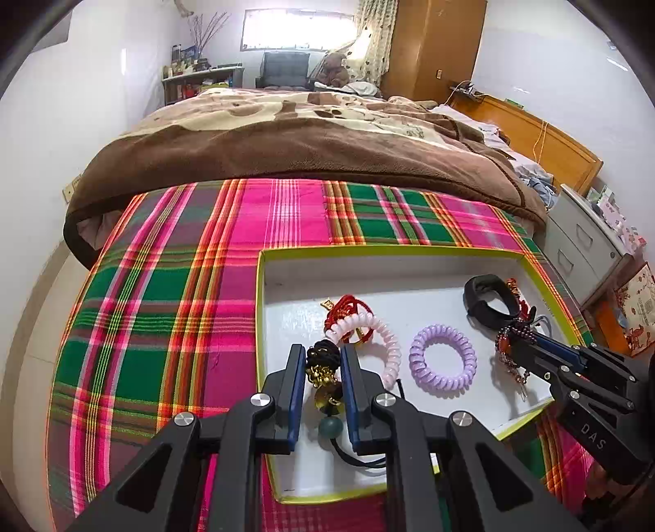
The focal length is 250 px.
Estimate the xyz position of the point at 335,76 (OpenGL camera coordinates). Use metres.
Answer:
(0.109, 2.065, -1.830)

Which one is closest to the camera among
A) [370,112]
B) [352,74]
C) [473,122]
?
[370,112]

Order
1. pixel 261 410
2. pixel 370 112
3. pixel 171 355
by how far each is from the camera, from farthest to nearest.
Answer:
pixel 370 112, pixel 171 355, pixel 261 410

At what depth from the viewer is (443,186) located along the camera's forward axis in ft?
1.983

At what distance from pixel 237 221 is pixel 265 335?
0.137m

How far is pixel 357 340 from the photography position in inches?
6.47

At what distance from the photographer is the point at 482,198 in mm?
638

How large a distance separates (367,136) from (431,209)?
0.524 metres

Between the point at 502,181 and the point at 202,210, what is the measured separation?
93.6cm

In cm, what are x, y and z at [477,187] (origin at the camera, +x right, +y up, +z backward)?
(47.4, 30.6, -63.0)

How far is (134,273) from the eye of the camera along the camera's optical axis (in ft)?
0.574

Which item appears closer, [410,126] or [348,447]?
[348,447]

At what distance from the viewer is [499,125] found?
46.52 inches

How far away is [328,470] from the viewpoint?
0.109 metres

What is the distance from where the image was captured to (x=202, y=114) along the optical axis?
1.941 feet

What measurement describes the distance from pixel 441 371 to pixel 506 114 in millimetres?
1973

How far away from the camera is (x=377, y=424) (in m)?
0.071

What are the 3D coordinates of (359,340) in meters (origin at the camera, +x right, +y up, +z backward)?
(0.023, -0.036, -0.162)

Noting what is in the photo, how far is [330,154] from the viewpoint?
0.563 meters

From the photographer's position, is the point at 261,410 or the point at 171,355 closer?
the point at 261,410

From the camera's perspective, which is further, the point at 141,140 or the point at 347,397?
the point at 141,140

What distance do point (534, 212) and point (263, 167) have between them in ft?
3.125

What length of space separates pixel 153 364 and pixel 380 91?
291.6 centimetres
